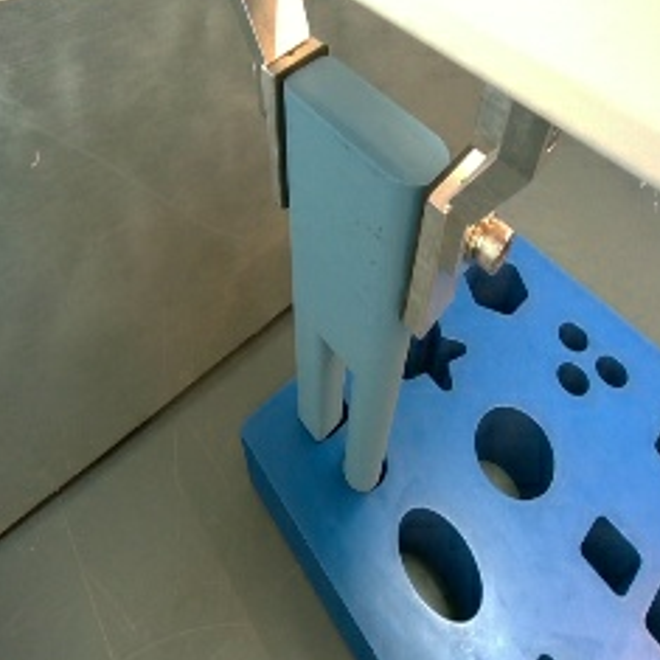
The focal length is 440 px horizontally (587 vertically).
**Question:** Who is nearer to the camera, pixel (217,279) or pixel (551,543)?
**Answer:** Pixel (551,543).

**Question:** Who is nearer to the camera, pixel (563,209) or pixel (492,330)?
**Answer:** Pixel (492,330).

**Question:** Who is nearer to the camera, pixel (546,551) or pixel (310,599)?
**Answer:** Pixel (546,551).

